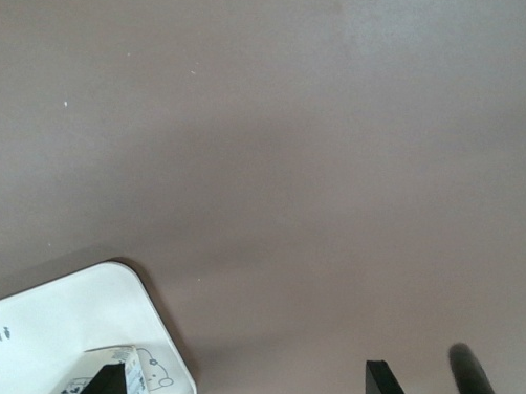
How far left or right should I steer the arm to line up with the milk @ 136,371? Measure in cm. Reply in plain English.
Measured left/right from the fingertips, the milk @ 136,371 sits 15.1 cm left.
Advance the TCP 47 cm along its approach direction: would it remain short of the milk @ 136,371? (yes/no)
No
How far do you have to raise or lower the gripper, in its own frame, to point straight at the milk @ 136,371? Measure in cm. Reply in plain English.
In the tool frame, the vertical correction needed to align with the milk @ 136,371 is 15.9 cm down.
